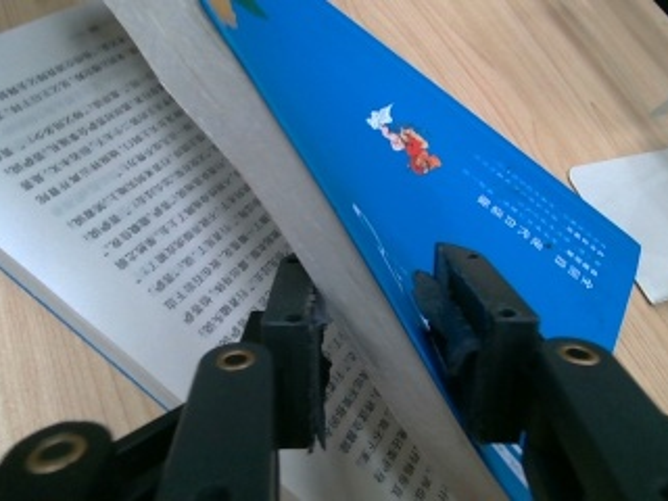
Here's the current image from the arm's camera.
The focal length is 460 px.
In this picture, how far from the camera is the point at 67,101? 17.7 cm
Find the real distance, not the image one, between the point at 159,330 and the point at 345,301. 8.5 cm
Can you tell me which is farther away, the point at 345,301 or the point at 525,201? the point at 525,201
Is the point at 213,449 more in the foreground than the point at 226,234? yes
Depth estimate for the point at 159,330, please. 15.1 cm
